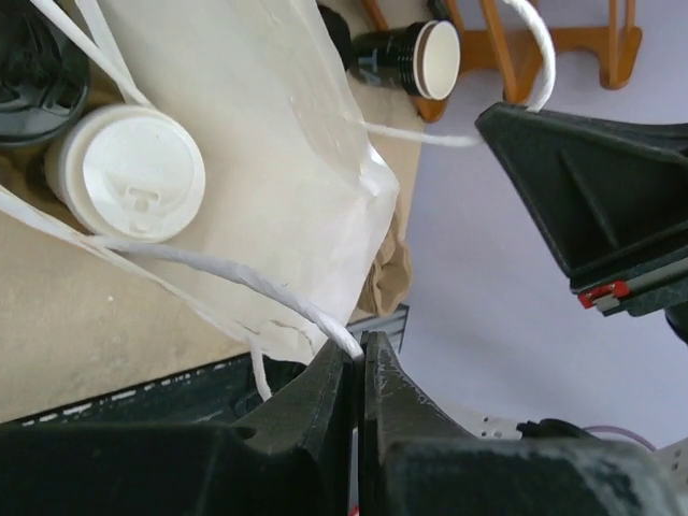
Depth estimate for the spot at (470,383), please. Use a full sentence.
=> The camera sees the spot at (470,383) at a depth of 82.9 cm.
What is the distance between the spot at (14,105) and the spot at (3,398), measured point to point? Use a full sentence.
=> A straight line from the spot at (14,105) to the spot at (3,398) would be 26.8 cm long.
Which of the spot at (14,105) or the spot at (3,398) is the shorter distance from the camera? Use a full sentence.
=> Between the spot at (3,398) and the spot at (14,105), the nearer to the camera turns out to be the spot at (14,105).
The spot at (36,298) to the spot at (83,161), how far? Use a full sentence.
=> The estimated distance from the spot at (83,161) to the spot at (36,298) is 17.9 cm.
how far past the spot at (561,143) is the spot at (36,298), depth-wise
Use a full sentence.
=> The spot at (36,298) is more remote from the camera than the spot at (561,143) by 22.2 cm.
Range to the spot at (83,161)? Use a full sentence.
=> The z-distance from the camera to the spot at (83,161) is 28.6 cm.
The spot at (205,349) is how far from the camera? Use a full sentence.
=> The distance between the lens and the spot at (205,349) is 55.5 cm.
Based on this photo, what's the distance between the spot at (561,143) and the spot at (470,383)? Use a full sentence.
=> The estimated distance from the spot at (470,383) to the spot at (561,143) is 72.0 cm.
